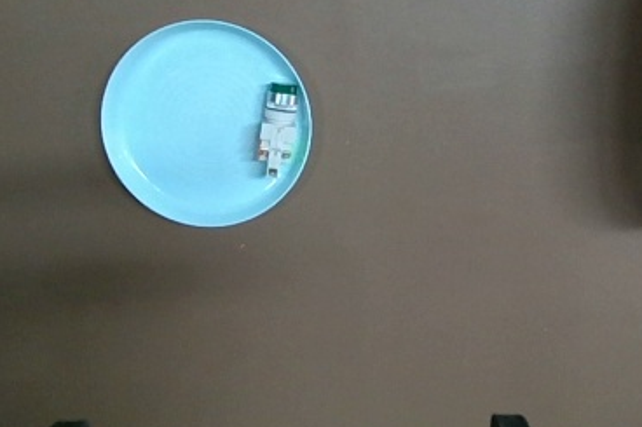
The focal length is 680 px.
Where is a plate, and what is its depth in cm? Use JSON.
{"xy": [185, 91], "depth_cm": 60.1}
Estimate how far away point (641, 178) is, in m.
0.638
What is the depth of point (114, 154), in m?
0.601
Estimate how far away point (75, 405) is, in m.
0.672
